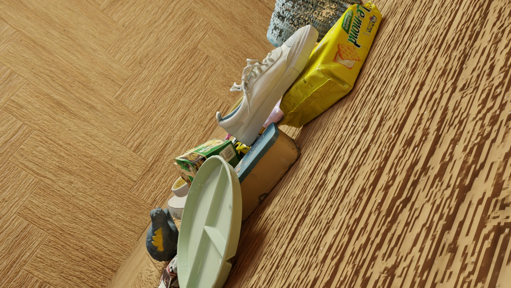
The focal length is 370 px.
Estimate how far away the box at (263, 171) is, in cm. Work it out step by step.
Edge pixels: (299, 148), (242, 217)
Physical size across the line of sight ≈ 15.4 cm
Size in pixels = √((299 − 242)² + (217 − 148)²) = 89 px
Distance = focal length × physical size ÷ size in pixels = 370 × 15.4 ÷ 89 = 64.0 cm
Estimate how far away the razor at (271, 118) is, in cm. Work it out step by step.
Edge pixels: (232, 107), (279, 107)
Physical size across the line of sight ≈ 12.4 cm
Size in pixels = 279 − 232 = 47 px
Distance = focal length × physical size ÷ size in pixels = 370 × 12.4 ÷ 47 = 97.6 cm
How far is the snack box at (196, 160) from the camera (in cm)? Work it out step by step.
Edge pixels: (178, 171), (235, 148)
Physical size across the line of sight ≈ 12.6 cm
Size in pixels = √((235 − 178)² + (171 − 148)²) = 61 px
Distance = focal length × physical size ÷ size in pixels = 370 × 12.6 ÷ 61 = 76.4 cm
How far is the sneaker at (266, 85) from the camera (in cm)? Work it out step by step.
Edge pixels: (308, 25), (232, 136)
Physical size across the line of sight ≈ 24.2 cm
Size in pixels = √((308 − 232)² + (136 − 25)²) = 135 px
Distance = focal length × physical size ÷ size in pixels = 370 × 24.2 ÷ 135 = 66.3 cm
